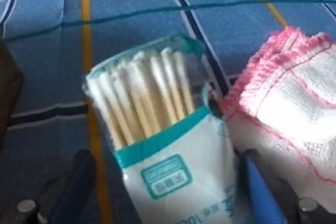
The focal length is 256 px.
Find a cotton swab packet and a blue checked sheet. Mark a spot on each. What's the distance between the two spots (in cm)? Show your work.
Cotton swab packet: pixel (174, 159), depth ~ 9.6 cm
Blue checked sheet: pixel (132, 4), depth ~ 20.0 cm
Gap in the image plane ~ 10.1 cm
Depth gap = 20.0 - 9.6 = 10.4 cm
Total distance = sqrt(gap in the image plane**2 + depth gap**2) = sqrt(10.1**2 + 10.4**2) = 14.5 cm
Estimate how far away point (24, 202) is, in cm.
7.1
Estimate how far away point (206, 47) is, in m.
0.172
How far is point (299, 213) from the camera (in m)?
0.066
